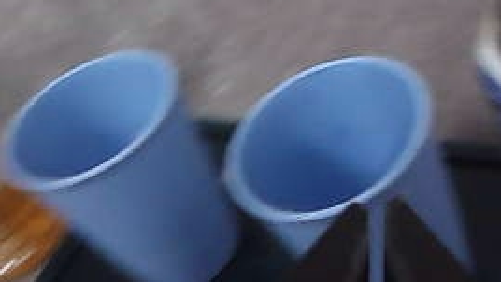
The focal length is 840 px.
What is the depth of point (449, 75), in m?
0.495
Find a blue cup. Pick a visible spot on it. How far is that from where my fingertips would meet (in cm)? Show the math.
Where the fingertips would meet: at (378, 229), depth ≈ 12.3 cm
Blue cup: at (98, 112), depth ≈ 43.0 cm
Forward = object depth - fingertip depth = 43.0 - 12.3 = 30.7 cm
Right of the fingertips ≈ -14.0 cm
Down from the fingertips ≈ 1.4 cm
Straight-line distance = sqrt(forward^2 + right^2 + down^2) = sqrt(30.7^2 + (-14.0)^2 + 1.4^2) = 33.8 cm
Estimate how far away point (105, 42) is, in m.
0.650
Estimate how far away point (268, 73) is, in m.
0.553
